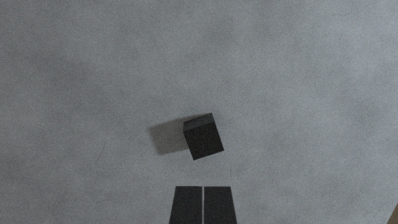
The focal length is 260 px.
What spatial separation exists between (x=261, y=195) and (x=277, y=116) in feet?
0.34

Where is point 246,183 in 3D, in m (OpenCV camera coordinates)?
(0.059, 0.091, 0.332)

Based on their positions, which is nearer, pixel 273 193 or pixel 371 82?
pixel 371 82

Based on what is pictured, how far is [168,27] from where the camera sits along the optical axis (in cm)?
27.9

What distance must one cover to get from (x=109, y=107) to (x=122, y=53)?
62 millimetres

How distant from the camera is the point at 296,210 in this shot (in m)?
0.34

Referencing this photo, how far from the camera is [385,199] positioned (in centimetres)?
34.6

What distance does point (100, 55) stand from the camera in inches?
11.17

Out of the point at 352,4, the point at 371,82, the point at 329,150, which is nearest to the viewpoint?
the point at 352,4

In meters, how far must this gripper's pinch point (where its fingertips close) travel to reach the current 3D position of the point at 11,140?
0.28

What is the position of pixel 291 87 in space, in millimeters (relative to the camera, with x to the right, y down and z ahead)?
(105, -28, 301)

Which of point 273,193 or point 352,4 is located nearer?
point 352,4

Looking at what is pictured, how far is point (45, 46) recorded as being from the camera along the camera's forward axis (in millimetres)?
279

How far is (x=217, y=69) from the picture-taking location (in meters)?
0.29

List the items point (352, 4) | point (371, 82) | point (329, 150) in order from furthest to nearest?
point (329, 150) > point (371, 82) > point (352, 4)

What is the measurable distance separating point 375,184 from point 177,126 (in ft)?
0.87

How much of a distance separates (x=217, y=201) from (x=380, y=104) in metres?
0.29

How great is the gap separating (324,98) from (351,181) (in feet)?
0.39

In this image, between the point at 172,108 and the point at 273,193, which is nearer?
the point at 172,108

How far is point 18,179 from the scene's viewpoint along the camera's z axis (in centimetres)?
31.9

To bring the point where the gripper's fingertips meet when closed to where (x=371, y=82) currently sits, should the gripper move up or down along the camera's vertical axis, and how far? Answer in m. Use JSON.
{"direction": "up", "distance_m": 0.078}

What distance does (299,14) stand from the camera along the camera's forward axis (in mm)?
280

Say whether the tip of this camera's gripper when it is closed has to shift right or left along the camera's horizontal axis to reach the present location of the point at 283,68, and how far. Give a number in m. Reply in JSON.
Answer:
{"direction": "right", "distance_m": 0.092}

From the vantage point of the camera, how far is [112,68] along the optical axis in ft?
0.94

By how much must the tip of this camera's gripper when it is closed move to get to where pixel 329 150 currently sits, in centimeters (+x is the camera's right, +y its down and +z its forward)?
(15.9, 0.3, 19.7)

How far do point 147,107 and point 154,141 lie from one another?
4.2 cm

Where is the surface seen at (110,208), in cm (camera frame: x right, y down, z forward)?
(-11.2, 12.2, 33.4)
